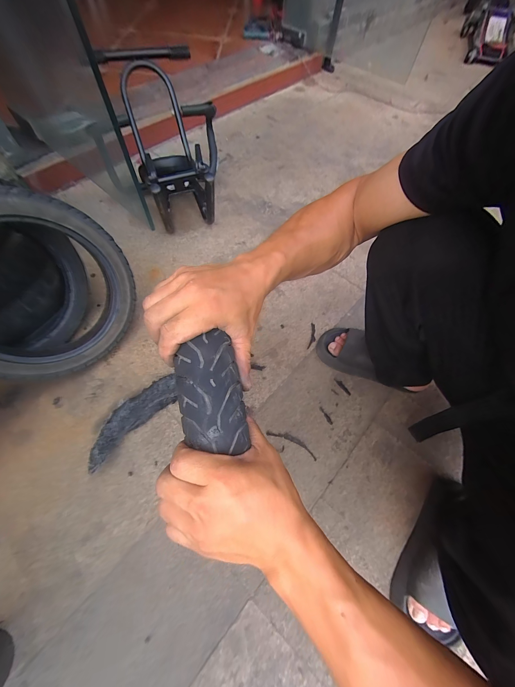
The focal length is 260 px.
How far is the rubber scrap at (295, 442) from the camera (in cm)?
55.1
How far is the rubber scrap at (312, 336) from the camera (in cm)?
66.5
